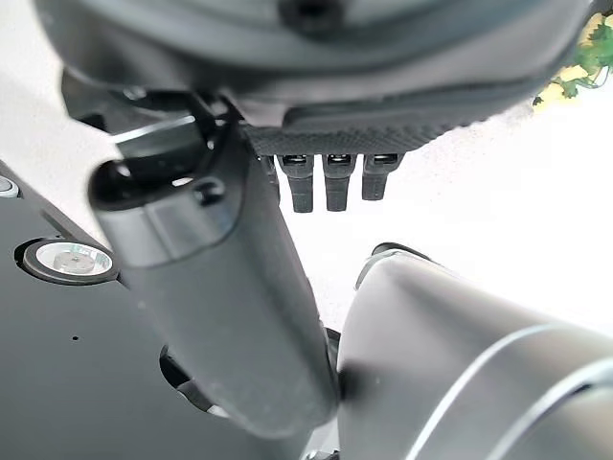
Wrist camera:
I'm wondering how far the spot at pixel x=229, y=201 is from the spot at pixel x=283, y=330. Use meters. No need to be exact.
0.04 meters

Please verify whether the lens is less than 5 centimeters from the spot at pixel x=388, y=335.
No

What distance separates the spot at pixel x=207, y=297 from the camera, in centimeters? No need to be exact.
7 centimeters

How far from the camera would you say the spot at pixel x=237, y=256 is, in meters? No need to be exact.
0.07 meters

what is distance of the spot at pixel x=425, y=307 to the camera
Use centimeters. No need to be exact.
11 centimeters

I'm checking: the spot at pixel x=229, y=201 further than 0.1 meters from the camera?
No

